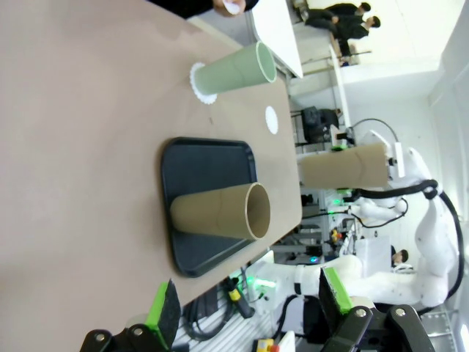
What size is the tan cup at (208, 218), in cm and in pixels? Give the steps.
Actual span: about 16.6 cm
Edges: (173, 224), (270, 208)
Apparent span = sqrt((270 - 173)^2 + (224 - 208)^2) = 98 px
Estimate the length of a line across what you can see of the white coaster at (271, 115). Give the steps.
Actual span: about 9.4 cm
Edges: (267, 107), (276, 133)
Apparent span = sqrt((276 - 267)^2 + (133 - 107)^2) = 28 px
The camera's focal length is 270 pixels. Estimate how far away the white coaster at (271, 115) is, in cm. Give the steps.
Distance = focal length * actual span / apparent span = 270 * 9.4 / 28 = 90.6 cm
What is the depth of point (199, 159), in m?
0.536
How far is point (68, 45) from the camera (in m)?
0.293
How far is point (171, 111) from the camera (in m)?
0.478
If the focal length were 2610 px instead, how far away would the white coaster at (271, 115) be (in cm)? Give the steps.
Distance = focal length * actual span / apparent span = 2610 * 9.4 / 28 = 876.2 cm
